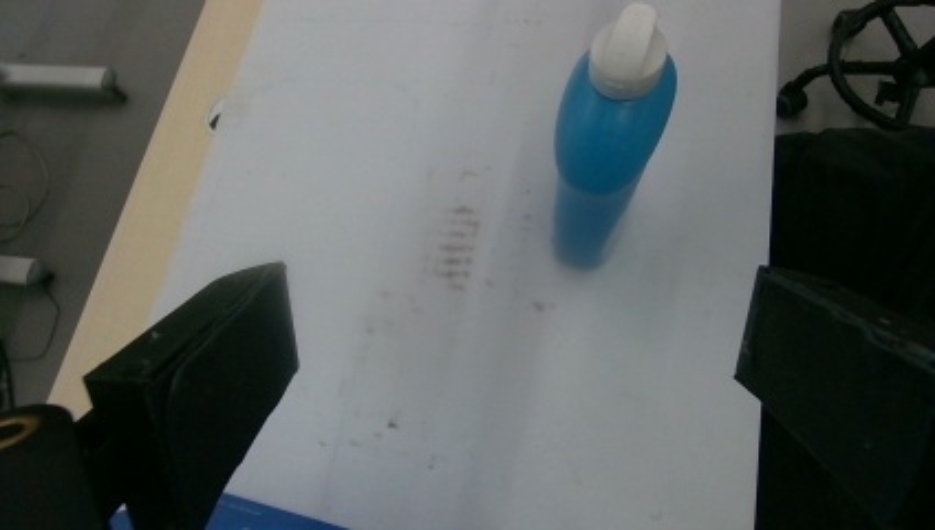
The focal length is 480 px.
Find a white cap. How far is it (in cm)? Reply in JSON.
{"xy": [627, 47], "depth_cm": 19.9}
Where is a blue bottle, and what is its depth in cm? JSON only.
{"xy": [618, 98], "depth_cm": 21.4}
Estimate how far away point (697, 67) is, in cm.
40.4
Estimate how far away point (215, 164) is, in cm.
45.9
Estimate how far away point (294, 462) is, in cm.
36.7
